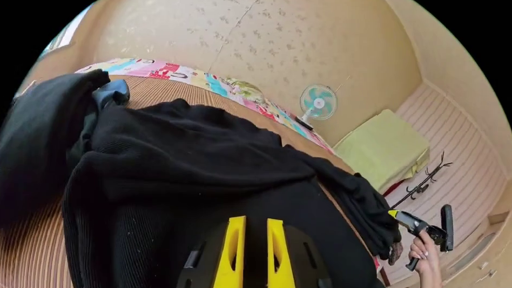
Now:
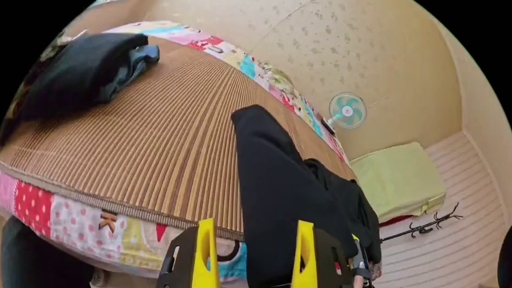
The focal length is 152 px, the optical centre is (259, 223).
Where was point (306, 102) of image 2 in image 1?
[277, 106]
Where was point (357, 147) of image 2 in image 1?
[334, 134]
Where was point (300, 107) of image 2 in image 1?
[276, 114]
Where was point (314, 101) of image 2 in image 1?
[283, 102]
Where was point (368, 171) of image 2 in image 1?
[350, 152]
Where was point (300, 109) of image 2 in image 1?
[278, 116]
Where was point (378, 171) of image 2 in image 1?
[361, 149]
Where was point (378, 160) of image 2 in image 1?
[358, 139]
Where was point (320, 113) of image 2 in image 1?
[293, 113]
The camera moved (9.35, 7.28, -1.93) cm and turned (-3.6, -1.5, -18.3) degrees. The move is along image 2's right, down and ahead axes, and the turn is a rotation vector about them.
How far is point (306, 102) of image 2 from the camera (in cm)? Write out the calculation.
In image 1: (277, 106)
Lens distortion: too large to triangulate
Depth ≈ 105.4 cm
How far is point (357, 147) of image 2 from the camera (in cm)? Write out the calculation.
In image 1: (334, 134)
Lens distortion: too large to triangulate
Depth ≈ 144.6 cm
